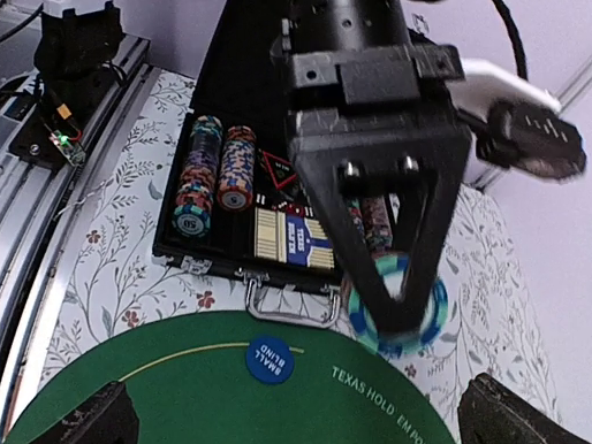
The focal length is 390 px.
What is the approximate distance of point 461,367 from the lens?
0.461 metres

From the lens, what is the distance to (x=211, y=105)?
0.474 meters

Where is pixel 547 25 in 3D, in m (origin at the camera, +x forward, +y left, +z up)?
(0.515, -0.432, 0.329)

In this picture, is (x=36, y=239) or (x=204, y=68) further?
(x=204, y=68)

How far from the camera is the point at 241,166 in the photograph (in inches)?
17.07

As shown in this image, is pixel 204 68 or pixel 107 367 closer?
pixel 107 367

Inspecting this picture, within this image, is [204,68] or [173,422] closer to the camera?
[173,422]

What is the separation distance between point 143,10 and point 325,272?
49.1 centimetres

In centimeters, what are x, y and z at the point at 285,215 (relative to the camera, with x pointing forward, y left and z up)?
(44.5, 1.2, 0.7)

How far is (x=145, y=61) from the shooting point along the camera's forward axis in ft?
1.890

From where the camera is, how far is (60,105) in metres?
0.359

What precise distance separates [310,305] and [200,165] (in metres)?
0.192

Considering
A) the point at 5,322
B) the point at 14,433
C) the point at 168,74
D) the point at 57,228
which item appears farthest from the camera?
the point at 168,74

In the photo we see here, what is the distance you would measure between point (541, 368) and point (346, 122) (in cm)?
62.0

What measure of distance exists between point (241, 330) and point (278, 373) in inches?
2.14

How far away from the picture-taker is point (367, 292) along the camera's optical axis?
13.8cm

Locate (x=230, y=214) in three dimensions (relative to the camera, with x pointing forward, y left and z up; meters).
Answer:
(0.438, 0.073, 0.008)

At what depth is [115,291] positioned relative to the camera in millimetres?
334

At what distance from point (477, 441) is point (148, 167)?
1.398 feet

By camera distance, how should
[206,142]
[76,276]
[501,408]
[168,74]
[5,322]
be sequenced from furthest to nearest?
[168,74] > [206,142] > [76,276] > [5,322] > [501,408]

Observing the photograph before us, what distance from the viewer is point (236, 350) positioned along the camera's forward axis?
13.94 inches

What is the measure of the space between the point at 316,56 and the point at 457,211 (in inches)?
24.36

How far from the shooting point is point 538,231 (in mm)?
649
